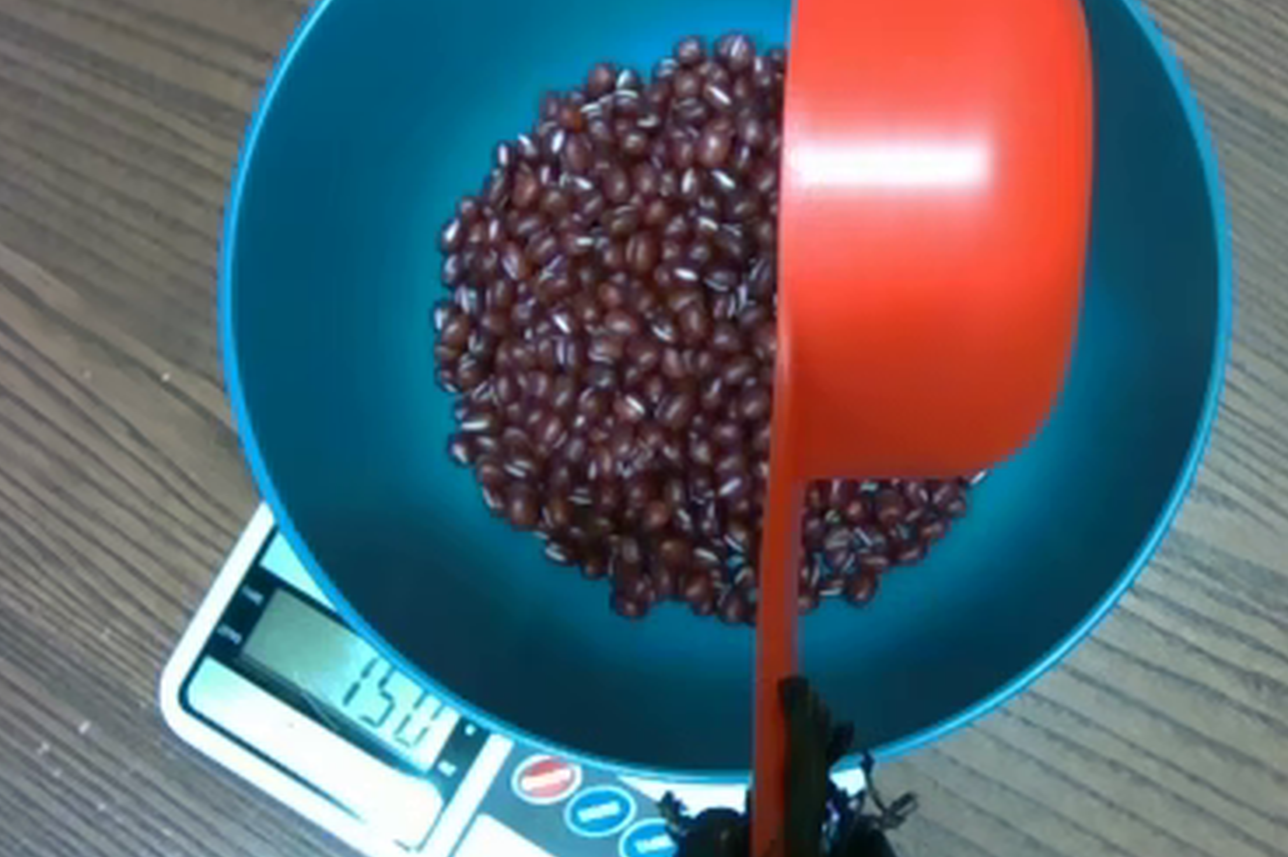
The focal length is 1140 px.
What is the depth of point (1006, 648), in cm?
19.3
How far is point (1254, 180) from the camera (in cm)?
29.9
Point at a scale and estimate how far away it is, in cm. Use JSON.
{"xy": [526, 834], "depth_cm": 25.8}
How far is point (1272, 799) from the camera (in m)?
0.28
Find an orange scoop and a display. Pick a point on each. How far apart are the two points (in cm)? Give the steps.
Orange scoop: at (932, 148), depth ≈ 10.2 cm
Display: at (302, 648), depth ≈ 26.1 cm
Gap in the image plane ≈ 14.8 cm
Depth gap = 26.1 − 10.2 = 15.9 cm
Total distance = √(gap in the image plane² + depth gap²) = √(14.8² + 15.9²) = 21.7 cm
